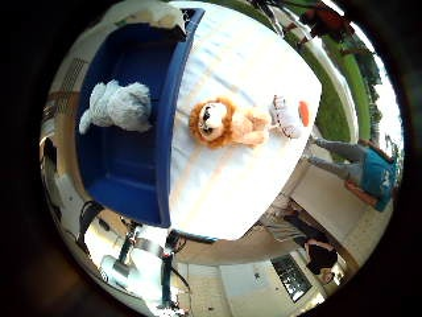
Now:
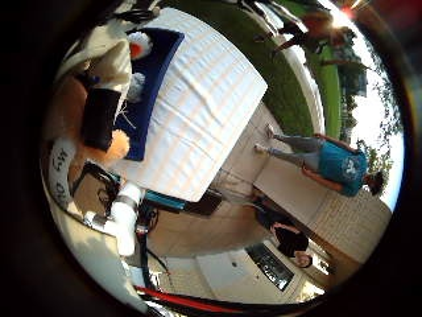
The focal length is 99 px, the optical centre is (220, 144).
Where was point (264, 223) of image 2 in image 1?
[298, 239]
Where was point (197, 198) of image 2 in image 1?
[237, 237]
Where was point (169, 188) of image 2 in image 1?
[204, 230]
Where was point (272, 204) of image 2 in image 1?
[308, 218]
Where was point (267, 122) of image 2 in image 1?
hidden
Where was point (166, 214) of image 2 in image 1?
hidden
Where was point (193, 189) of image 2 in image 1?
[234, 230]
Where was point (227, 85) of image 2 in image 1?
[282, 85]
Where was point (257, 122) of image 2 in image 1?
hidden
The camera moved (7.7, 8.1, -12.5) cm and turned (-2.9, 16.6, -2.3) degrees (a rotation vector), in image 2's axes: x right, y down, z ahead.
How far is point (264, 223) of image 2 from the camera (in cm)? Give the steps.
Match in image 1: (298, 239)
Lens distortion: too large to triangulate
Depth by eye: about 129.1 cm
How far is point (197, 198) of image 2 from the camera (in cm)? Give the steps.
Match in image 1: (237, 237)
Lens distortion: too large to triangulate
Depth by eye: about 43.2 cm
